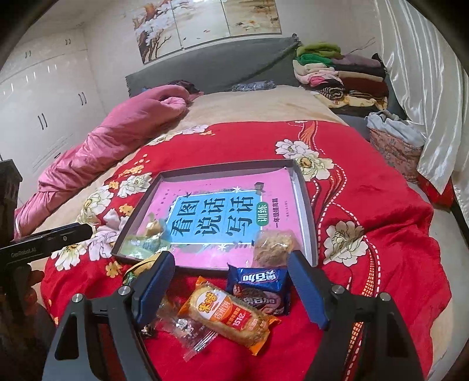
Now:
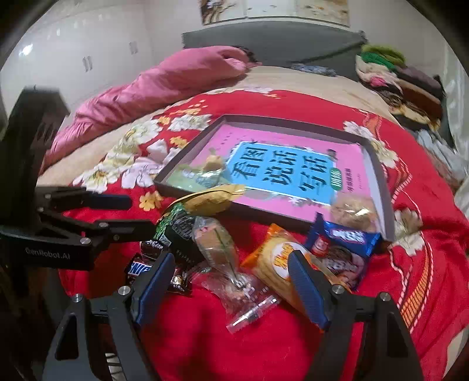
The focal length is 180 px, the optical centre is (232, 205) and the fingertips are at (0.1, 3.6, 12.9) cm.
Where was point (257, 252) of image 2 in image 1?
[186, 303]
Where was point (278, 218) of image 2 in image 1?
[202, 271]
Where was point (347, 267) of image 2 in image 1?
[266, 300]
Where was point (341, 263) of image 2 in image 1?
[259, 299]
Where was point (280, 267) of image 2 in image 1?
[204, 311]
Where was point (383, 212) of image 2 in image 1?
[309, 235]
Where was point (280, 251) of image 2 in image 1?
[203, 299]
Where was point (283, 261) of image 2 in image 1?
[206, 307]
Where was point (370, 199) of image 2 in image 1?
[287, 232]
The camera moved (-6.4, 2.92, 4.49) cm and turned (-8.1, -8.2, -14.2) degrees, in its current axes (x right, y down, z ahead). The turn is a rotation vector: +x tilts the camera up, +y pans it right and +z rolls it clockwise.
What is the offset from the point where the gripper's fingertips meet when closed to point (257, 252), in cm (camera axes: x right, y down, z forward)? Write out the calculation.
Match in image 1: (186, 303)
Lens distortion: too large to triangulate
Estimated depth: about 14.1 cm
Right of the camera = (x - centre x) * depth / focal length = (257 - 232) * 14.1 / 180 = 2.0 cm
Down from the camera = (y - centre y) * depth / focal length = (252 - 205) * 14.1 / 180 = 3.7 cm
From the fingertips = (right, down, depth) - fingertips = (2.0, 3.7, 14.1) - (0.1, 3.6, 12.9) = (1.9, 0.1, 1.2) cm
Between the fingers? maybe
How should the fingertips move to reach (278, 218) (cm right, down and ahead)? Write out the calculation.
Match in image 1: (202, 271)
Lens distortion: small
Without the rotation = (202, 271) rotated by (8.1, 8.2, 14.2) degrees = (217, 237)
Disparity in x = 217 - 278 = -61 px
Pixels from centre = 217 - 232 = -15 px
Depth = (focal length * move right - pixels from centre * move ahead) / disparity = (180 * (-6.4) - (-15) * 4.49) / (-61) = (-1152 - (-67.35)) / (-61) = -1084.65 / (-61) = 17.8 cm
Right of the camera = (x - centre x) * depth / focal length = (278 - 232) * 17.8 / 180 = 4.5 cm
Down from the camera = (y - centre y) * depth / focal length = (218 - 205) * 17.8 / 180 = 1.3 cm
From the fingertips = (right, down, depth) - fingertips = (4.5, 1.3, 17.8) - (0.1, 3.6, 12.9) = (4.4, -2.3, 4.9) cm
Between the fingers? no
